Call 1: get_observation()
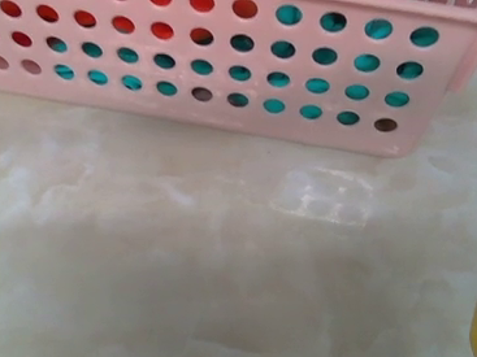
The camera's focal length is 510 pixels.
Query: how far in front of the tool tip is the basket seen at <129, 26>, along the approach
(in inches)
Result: ~4.7 in
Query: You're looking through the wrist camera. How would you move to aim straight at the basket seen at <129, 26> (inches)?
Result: 1.3 in left; 0.8 in up
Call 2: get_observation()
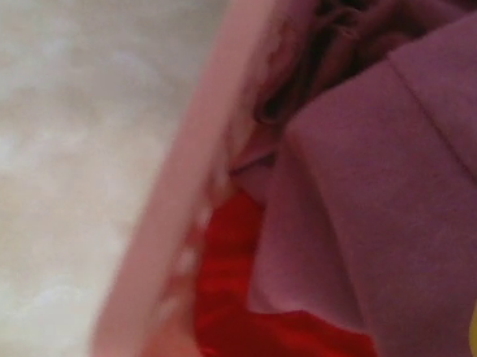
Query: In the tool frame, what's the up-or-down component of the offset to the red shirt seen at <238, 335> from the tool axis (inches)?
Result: 3.0 in down
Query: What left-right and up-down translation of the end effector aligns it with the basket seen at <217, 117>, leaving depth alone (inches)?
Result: 0.0 in left; 0.7 in up
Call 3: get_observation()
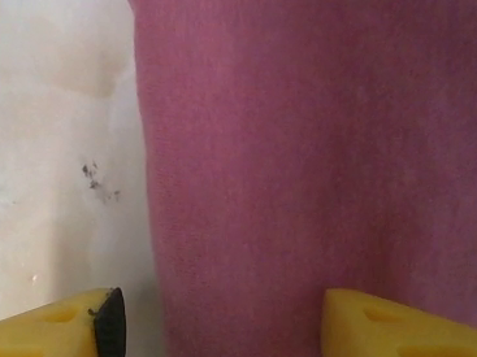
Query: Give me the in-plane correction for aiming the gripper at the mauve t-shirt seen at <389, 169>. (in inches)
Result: 1.3 in right; 0.8 in up
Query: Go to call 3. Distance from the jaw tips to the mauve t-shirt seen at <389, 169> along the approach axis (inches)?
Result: ~0.8 in
